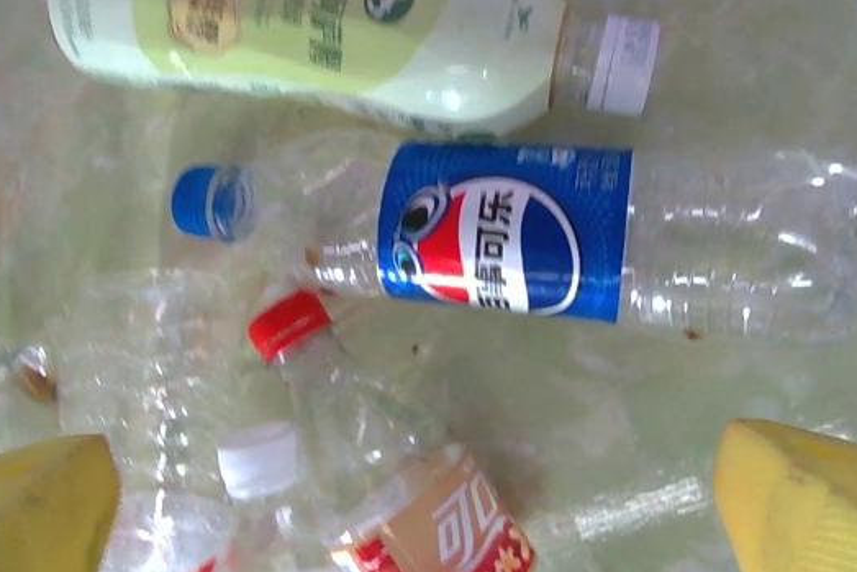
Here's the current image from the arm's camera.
[request] If the pale green bottle at x=317, y=28 drifted to the right in the image, would it gain clearance from the blue-label bottle at x=530, y=233?
(1) no
(2) yes
[reply] 1
[request] Sweeping the red-capped bottle at x=399, y=471 farther from the blue-label bottle at x=530, y=233: fingers go on which side of the red-capped bottle at x=399, y=471, left or right, in the camera view?
(1) right
(2) left
[reply] 1
